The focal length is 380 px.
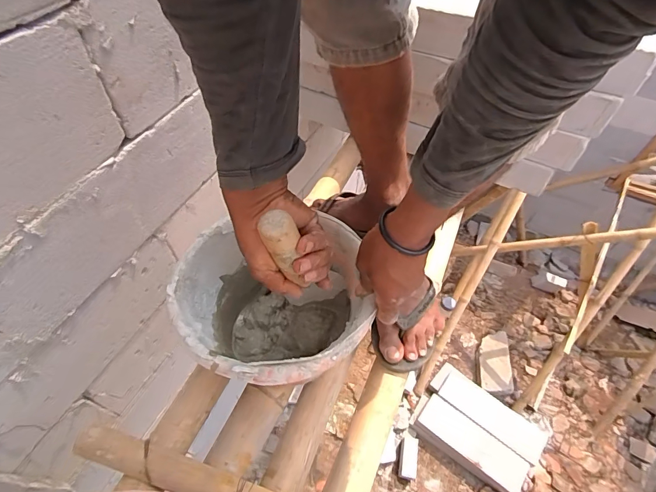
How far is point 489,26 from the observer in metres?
0.28

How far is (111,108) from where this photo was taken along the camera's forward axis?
539mm

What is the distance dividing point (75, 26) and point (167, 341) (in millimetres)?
745

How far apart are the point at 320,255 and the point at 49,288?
0.48m

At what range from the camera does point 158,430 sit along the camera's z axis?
1.696ft

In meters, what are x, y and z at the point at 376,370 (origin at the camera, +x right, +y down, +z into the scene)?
(0.073, 0.189, 0.584)

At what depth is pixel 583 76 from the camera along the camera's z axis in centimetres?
25.6

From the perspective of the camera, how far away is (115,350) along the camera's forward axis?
811mm

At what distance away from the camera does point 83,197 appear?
0.56 metres

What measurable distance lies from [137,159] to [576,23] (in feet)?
2.01

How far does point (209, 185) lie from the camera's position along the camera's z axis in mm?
833

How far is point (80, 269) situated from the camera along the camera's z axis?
0.62 m

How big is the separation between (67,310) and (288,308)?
39.1 cm

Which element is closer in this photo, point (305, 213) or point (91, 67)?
point (305, 213)

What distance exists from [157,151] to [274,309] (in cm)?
35.4

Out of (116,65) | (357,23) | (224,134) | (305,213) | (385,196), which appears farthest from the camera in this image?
(385,196)

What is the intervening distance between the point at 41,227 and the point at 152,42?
0.31 metres

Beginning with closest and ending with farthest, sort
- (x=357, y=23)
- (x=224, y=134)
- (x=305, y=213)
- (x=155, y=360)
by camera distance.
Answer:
(x=224, y=134) → (x=305, y=213) → (x=357, y=23) → (x=155, y=360)

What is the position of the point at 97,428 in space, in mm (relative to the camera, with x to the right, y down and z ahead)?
(-314, 248, 502)

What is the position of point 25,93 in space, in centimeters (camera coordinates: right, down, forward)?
(-35.7, -17.9, 43.1)

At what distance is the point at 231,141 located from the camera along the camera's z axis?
12.45 inches

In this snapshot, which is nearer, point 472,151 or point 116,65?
point 472,151
